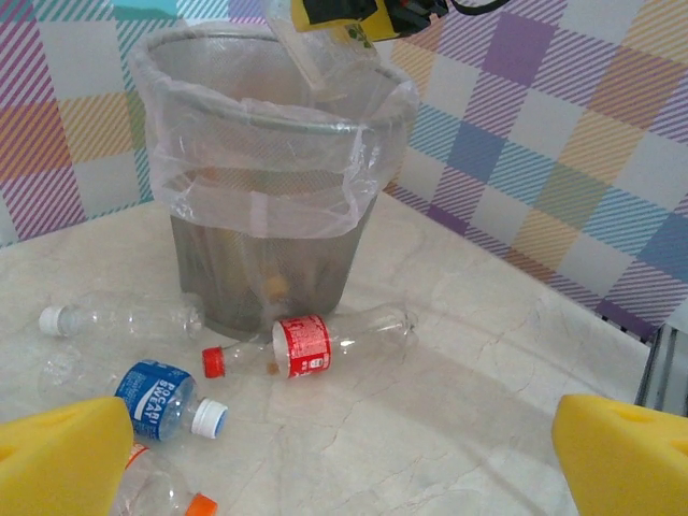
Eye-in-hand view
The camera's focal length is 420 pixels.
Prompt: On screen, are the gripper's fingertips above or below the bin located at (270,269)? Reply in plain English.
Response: In the shot, the gripper's fingertips are below the bin located at (270,269).

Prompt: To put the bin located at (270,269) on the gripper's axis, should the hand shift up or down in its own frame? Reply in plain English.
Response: Shift down.

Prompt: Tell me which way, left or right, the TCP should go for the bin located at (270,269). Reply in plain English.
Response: Left.

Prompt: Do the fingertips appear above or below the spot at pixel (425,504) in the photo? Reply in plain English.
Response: The fingertips appear above the spot at pixel (425,504) in the photo.

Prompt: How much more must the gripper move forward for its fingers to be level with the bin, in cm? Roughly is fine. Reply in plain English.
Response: About 31 centimetres, forward only.

